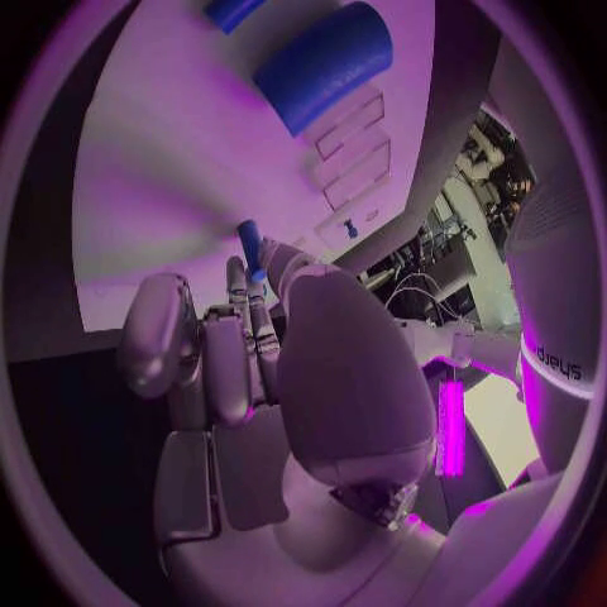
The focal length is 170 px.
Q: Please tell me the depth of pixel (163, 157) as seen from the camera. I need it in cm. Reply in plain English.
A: In this image, the depth of pixel (163, 157) is roughly 6.1cm.
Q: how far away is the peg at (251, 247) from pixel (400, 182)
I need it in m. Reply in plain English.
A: Measured point to point, pixel (400, 182) and the peg at (251, 247) are 0.225m apart.
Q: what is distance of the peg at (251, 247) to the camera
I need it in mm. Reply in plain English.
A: From the viewpoint of this photo, the peg at (251, 247) is 123mm away.
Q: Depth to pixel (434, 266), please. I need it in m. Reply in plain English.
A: Pixel (434, 266) has a depth from the camera of 1.259m.
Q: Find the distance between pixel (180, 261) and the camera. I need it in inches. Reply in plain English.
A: The range from the camera to pixel (180, 261) is 5.0in.
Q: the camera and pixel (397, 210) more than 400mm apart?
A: No.
